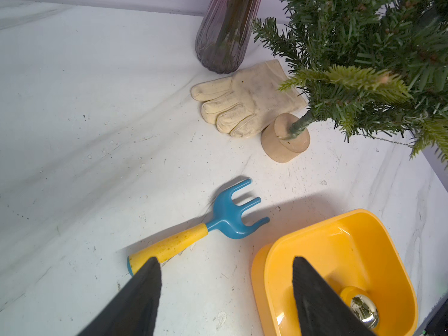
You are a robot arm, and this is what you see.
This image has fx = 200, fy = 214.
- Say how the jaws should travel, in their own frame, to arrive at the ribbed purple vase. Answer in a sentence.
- The fingertips need to go 1.7 cm to the left, 9.2 cm up and 35.2 cm forward.
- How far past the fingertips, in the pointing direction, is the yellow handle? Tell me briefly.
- Close to 11.6 cm.
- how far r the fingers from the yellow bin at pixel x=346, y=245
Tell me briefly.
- 36.7 cm from the fingertips.
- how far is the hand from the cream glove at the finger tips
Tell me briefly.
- Around 34.8 cm to the cream glove.
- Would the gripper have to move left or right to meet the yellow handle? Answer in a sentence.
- Pretty sure it's left.
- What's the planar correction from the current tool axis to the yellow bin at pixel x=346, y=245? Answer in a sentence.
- The sideways and vertical offset from the gripper's axis to the yellow bin at pixel x=346, y=245 is 21.5 cm to the right and 22.1 cm down.
